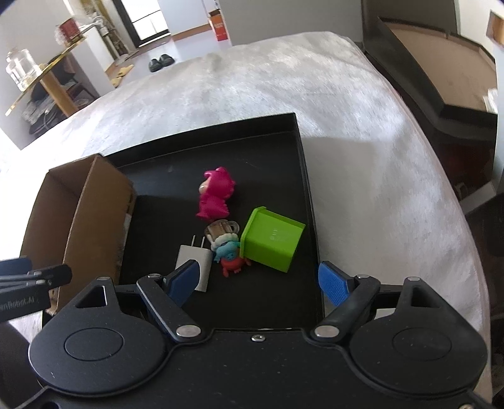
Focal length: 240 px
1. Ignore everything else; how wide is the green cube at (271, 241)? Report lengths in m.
I'd say 0.05 meters.
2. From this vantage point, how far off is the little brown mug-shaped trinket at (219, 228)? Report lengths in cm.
24 centimeters from the camera.
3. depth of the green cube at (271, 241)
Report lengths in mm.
Around 201 millimeters.
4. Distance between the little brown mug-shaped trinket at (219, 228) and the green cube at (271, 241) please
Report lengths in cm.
7 centimeters
